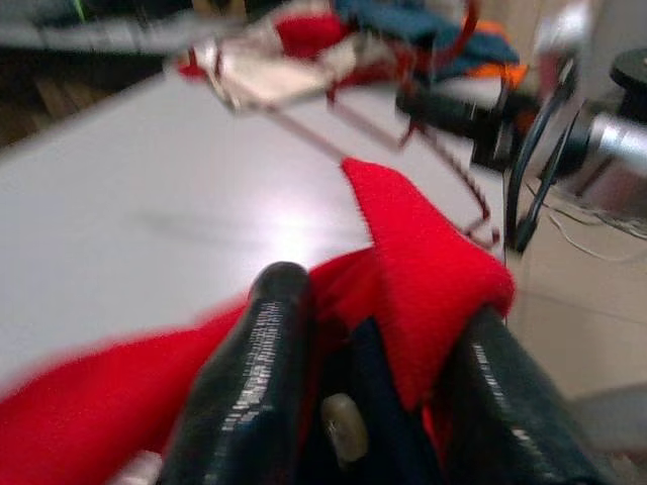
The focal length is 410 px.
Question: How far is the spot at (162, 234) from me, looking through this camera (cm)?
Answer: 44.0cm.

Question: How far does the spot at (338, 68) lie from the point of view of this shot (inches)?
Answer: 30.5in.

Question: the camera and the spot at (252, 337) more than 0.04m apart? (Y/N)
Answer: Y

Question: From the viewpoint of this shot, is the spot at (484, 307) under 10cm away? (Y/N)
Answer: Y

